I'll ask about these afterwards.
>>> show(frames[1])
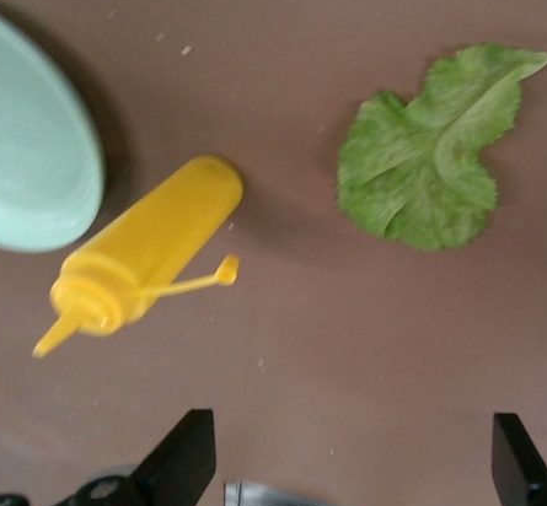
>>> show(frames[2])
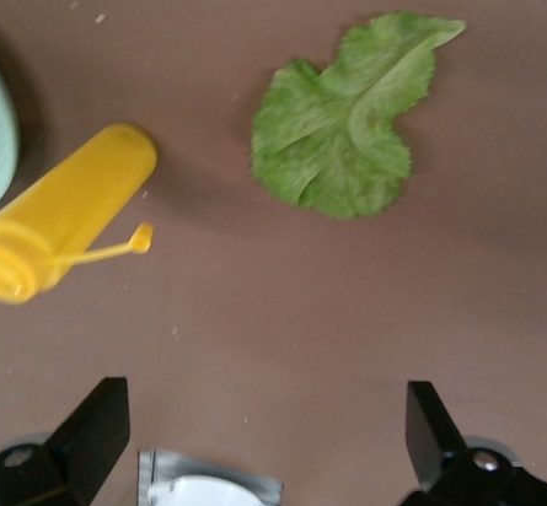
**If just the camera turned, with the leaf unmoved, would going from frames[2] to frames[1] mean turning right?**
no

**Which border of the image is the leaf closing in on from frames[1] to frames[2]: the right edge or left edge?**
left edge

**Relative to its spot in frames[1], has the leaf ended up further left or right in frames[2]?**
left

